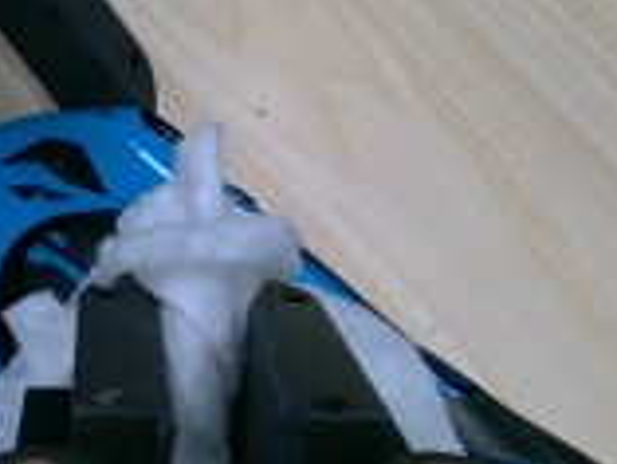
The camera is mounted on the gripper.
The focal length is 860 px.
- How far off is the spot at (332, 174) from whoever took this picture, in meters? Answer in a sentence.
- In this image, the depth of the spot at (332, 174) is roughly 0.186m.
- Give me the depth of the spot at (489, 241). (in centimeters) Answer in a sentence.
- The depth of the spot at (489, 241) is 18.5cm.
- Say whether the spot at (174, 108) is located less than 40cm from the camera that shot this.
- Yep
